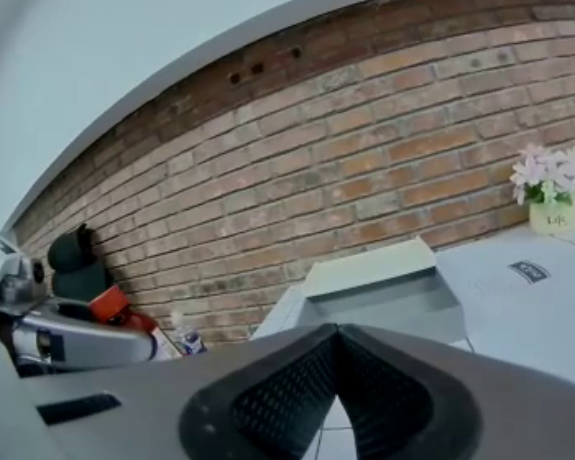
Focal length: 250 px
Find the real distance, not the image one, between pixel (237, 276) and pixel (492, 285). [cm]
About 68.3 cm apart.
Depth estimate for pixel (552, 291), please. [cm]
Roughly 24.1 cm from the viewpoint.
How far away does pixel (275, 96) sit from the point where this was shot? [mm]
Approximately 631 mm.
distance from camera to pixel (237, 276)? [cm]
About 79.4 cm.
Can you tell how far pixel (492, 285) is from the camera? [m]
0.338 m.
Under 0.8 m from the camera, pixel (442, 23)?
Yes
